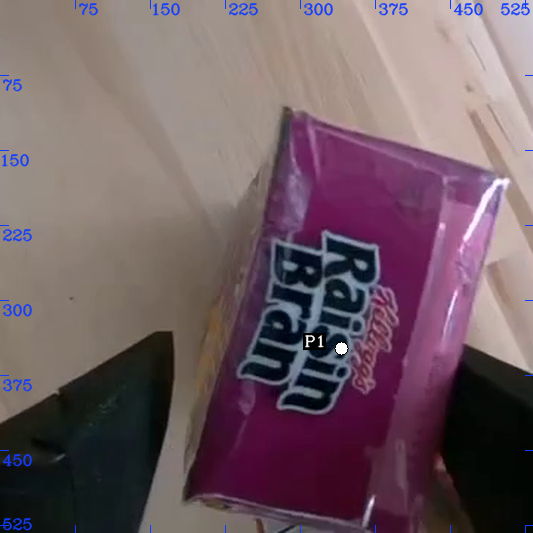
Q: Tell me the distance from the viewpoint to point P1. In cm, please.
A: 8.3 cm
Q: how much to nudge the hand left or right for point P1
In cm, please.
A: 0.5 cm right
